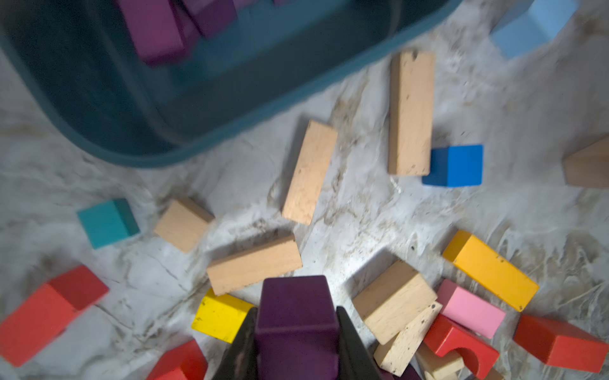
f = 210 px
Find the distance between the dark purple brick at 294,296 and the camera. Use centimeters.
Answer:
The estimated depth of the dark purple brick at 294,296 from the camera is 8.5 centimetres.
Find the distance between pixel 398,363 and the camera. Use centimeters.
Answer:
The estimated depth of pixel 398,363 from the camera is 19.1 centimetres.
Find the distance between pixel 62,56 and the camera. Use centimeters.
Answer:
The estimated depth of pixel 62,56 from the camera is 12.7 centimetres.
